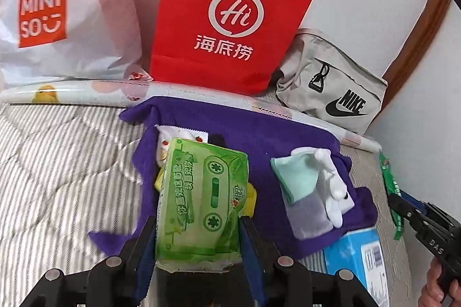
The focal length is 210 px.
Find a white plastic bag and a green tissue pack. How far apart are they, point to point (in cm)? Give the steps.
White plastic bag: at (67, 9), depth: about 16.3 cm
Green tissue pack: at (203, 194), depth: about 11.1 cm
Difference across the image: about 26.0 cm
Depth difference = 16.3 - 11.1 = 5.2 cm
Distance = sqrt(difference across the image^2 + depth difference^2) = sqrt(26.0^2 + 5.2^2) = 26.5 cm
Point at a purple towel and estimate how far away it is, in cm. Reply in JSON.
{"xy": [266, 137], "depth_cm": 32.9}
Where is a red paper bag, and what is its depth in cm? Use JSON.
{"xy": [233, 6], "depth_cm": 24.2}
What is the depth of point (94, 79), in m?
0.267
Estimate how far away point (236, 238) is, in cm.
10.7
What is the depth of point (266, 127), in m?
0.325
